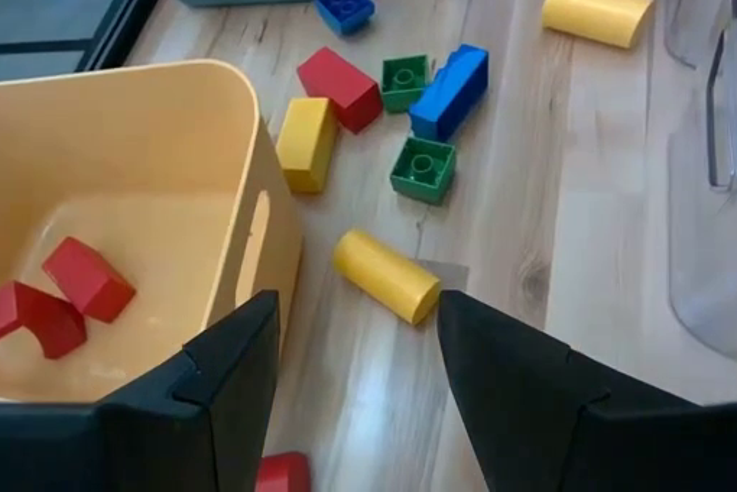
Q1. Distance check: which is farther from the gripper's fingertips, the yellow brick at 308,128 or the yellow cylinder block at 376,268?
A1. the yellow brick

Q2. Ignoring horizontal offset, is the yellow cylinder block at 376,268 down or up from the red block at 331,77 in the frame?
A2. down

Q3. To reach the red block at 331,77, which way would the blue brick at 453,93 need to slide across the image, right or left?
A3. left

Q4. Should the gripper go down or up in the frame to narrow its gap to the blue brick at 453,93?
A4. up

